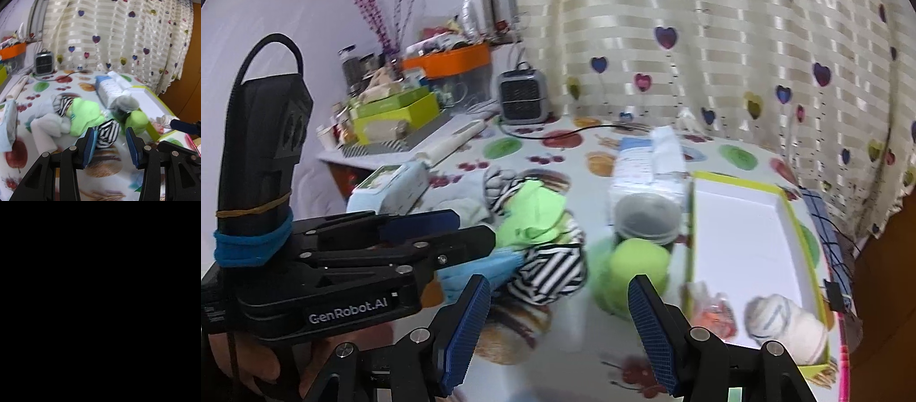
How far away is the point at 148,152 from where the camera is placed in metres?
0.064

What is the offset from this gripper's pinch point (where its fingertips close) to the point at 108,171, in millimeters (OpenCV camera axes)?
(1, 109, 31)

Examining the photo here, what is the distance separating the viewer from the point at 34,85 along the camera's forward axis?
0.371 metres

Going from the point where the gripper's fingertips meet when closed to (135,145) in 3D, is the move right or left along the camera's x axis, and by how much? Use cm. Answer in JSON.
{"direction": "right", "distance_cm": 2.0}

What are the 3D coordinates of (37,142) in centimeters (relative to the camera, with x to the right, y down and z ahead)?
(-14.6, 9.1, 16.7)

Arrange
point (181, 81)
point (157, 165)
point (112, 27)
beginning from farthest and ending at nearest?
point (181, 81), point (112, 27), point (157, 165)

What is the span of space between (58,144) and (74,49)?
593mm

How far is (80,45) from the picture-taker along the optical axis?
1.888ft

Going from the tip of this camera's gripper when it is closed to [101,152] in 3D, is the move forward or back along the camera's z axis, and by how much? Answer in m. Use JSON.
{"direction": "forward", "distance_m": 0.068}

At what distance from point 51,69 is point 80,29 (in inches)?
13.00

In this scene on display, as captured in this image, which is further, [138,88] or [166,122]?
[138,88]

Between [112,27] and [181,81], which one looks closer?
[112,27]

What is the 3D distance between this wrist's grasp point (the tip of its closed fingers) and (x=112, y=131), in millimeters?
88

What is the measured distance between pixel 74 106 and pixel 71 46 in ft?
1.645

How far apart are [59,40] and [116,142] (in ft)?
2.206

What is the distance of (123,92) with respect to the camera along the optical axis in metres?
0.301

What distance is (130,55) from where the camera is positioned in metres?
0.685

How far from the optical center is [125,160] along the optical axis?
18.5 centimetres

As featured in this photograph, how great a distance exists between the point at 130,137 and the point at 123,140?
0.155m

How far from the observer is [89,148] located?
8.9cm

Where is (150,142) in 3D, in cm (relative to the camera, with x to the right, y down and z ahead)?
(14.6, 12.2, 23.2)

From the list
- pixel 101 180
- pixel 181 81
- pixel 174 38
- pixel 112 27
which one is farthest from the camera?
pixel 181 81

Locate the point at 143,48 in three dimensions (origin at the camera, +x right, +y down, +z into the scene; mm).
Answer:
(364, -474, 693)

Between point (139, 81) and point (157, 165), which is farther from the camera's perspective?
point (139, 81)

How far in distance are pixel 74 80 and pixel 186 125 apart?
18.30 inches

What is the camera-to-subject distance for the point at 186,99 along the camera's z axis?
710 mm

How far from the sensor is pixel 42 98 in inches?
12.29
